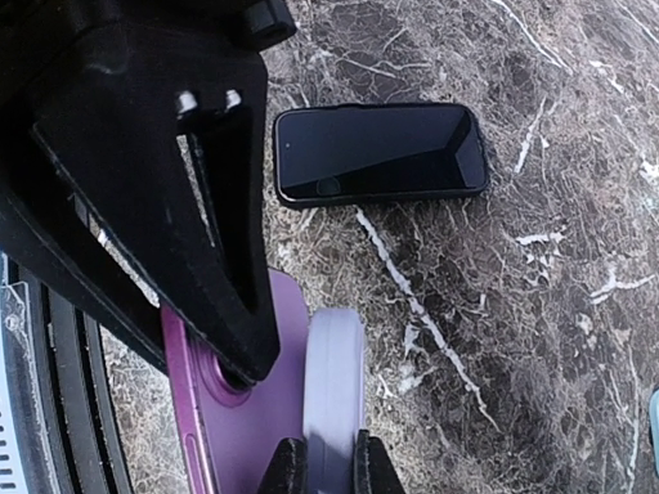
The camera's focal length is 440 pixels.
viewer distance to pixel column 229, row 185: 10.5cm
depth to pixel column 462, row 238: 29.4cm
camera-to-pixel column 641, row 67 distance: 34.7cm
